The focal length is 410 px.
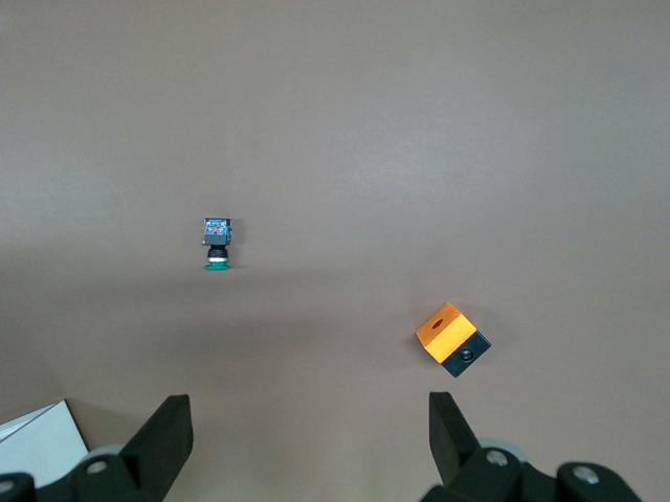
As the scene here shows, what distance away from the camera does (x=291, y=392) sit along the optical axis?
65.9 cm

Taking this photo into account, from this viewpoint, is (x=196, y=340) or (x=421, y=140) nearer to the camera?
(x=421, y=140)

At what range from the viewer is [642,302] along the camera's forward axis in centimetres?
63.0

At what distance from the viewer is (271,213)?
627 mm

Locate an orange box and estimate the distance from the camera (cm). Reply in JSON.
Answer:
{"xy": [452, 338], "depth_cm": 56.7}

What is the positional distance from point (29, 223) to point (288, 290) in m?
0.422

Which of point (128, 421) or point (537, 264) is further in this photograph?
point (128, 421)

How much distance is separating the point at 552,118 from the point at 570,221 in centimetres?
15.7

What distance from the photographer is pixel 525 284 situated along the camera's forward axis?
631mm

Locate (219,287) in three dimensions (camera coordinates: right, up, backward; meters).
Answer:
(-0.187, -0.054, -0.641)

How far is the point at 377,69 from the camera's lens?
0.599m

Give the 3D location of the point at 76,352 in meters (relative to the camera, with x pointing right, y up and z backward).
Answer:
(-0.426, -0.164, -0.656)

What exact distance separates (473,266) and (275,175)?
0.337 m

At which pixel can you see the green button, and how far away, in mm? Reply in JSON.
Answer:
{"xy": [217, 243], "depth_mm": 605}

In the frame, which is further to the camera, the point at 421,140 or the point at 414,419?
the point at 414,419

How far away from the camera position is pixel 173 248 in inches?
25.01

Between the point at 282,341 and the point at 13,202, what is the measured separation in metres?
0.476

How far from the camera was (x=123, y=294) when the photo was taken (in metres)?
0.644

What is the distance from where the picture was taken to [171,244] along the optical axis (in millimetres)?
635
